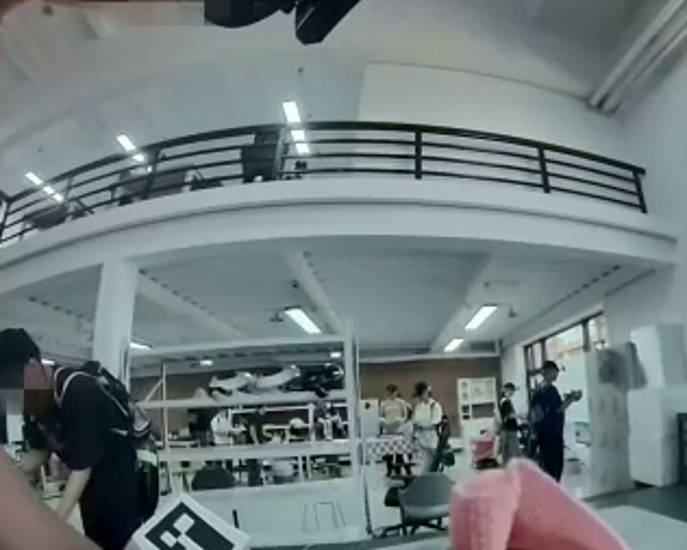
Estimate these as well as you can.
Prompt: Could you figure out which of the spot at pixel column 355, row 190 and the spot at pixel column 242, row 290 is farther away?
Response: The spot at pixel column 242, row 290.

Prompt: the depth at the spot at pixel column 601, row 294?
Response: Estimated at 3.63 meters.

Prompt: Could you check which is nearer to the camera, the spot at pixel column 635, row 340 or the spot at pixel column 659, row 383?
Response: The spot at pixel column 659, row 383 sits closer.

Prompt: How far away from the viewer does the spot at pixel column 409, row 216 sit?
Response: About 2.79 meters.

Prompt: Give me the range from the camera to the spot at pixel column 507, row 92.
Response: The spot at pixel column 507, row 92 sits about 3.77 meters away.

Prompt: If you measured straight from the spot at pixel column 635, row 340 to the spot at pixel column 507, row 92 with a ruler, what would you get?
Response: ~3.40 meters

